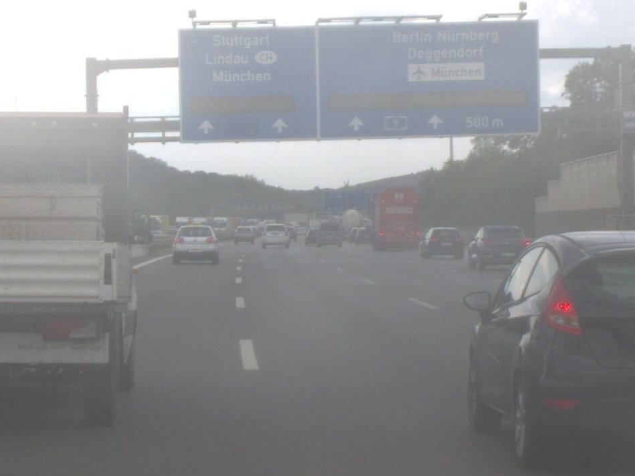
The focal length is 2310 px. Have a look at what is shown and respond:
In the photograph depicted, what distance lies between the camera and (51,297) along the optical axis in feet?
45.3

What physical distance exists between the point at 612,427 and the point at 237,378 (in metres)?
11.0

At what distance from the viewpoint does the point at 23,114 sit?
16535 mm

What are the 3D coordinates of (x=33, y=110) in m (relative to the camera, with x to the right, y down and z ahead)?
(-2.04, -0.91, 16.50)

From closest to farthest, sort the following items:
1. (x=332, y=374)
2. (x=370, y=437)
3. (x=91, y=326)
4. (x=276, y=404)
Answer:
(x=91, y=326), (x=370, y=437), (x=276, y=404), (x=332, y=374)

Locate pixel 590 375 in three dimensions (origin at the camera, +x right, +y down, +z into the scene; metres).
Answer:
(1.42, 0.71, 12.14)

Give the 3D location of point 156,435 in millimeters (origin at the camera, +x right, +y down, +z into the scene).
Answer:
(-1168, 1424, 16713)

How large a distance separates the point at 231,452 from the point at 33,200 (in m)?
2.20

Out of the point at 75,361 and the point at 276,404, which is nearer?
the point at 75,361

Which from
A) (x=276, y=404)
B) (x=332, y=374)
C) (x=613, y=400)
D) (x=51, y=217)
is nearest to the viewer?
(x=613, y=400)

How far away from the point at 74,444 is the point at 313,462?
63.1 inches

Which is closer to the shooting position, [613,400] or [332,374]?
[613,400]

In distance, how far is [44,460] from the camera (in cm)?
1450

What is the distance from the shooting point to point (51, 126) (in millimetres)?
16543

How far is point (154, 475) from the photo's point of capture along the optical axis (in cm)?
1404

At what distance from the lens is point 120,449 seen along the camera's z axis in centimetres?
1501

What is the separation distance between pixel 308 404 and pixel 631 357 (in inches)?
289

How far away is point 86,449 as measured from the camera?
15328 mm

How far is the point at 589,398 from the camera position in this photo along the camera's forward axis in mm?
12131

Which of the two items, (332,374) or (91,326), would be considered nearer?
(91,326)

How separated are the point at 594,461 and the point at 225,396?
27.3 feet

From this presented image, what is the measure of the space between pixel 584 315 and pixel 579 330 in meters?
0.62

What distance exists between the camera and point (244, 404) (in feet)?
63.3
